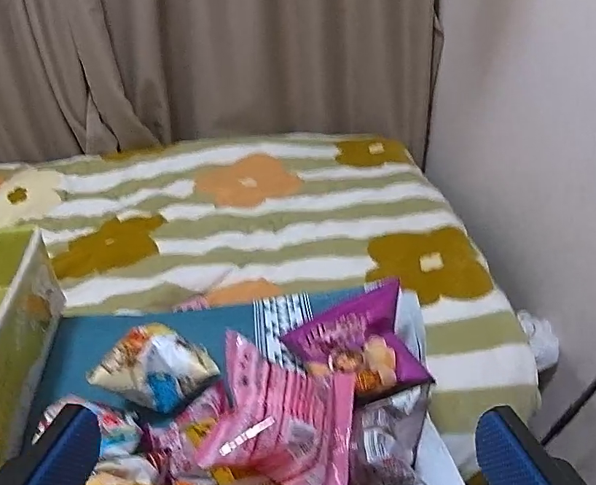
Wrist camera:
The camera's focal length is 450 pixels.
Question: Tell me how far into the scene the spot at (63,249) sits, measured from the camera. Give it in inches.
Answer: 37.9

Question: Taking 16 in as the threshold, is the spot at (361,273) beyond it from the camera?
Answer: yes

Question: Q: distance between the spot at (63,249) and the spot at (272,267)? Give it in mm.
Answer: 511

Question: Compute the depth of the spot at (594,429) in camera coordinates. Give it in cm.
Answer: 68.7

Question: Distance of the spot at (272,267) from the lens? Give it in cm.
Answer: 91.7

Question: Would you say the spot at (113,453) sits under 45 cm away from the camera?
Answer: yes

